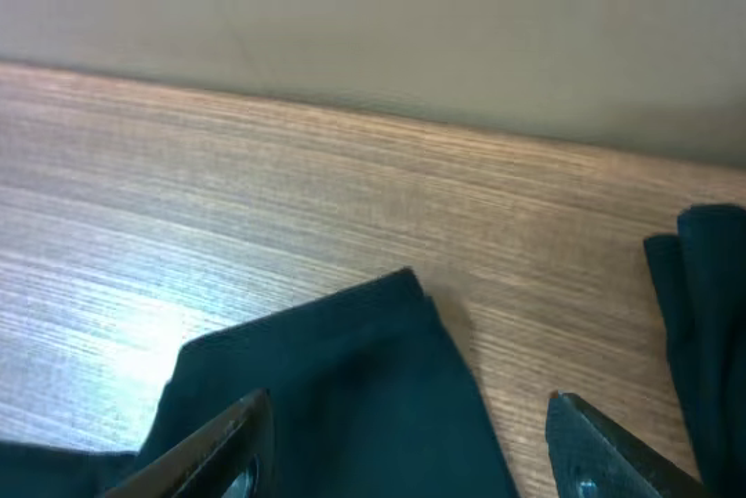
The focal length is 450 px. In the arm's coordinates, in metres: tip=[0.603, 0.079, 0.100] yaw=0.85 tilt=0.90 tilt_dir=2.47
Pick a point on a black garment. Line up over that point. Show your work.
Black garment: at (384, 430)
Where the gripper would land: (437, 444)
Offset right in the picture ≈ -0.023 m
Offset up in the picture ≈ 0.006 m
Picture right, in the arm's axes = (cos(yaw), sin(yaw)) = (cos(0.85), sin(0.85)) = (0.660, 0.751)
Picture up, in the arm's axes = (-sin(yaw), cos(yaw)) = (-0.751, 0.660)
Move = offset right × picture right + offset up × picture up = -0.023 × (0.660, 0.751) + 0.006 × (-0.751, 0.660) = (-0.020, -0.013) m
New position = tip + move = (0.603, 0.079) + (-0.020, -0.013) = (0.583, 0.066) m
Distance to move = √((-0.020)² + (-0.013)²) = 0.024 m
Already lined up (within 0.02 m)? 0.024 ≥ 0.02, so no
